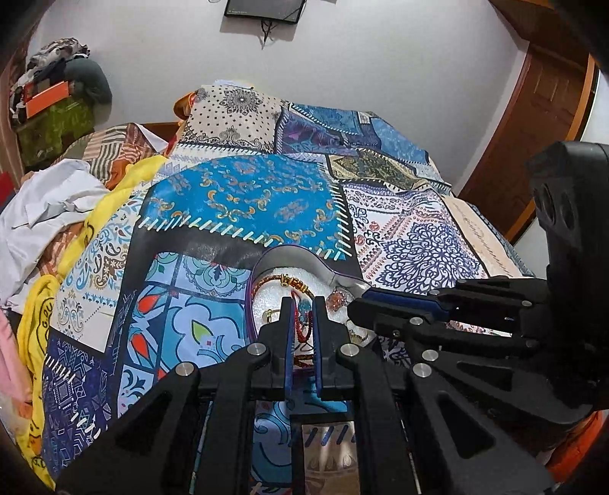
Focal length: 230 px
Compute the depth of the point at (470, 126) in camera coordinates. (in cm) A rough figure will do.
About 145 centimeters.
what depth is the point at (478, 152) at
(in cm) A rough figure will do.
About 163 centimeters.
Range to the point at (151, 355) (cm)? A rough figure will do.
About 12 centimeters.
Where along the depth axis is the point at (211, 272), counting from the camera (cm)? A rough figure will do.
About 17 centimeters.
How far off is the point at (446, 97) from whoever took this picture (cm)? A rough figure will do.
About 126 centimeters.
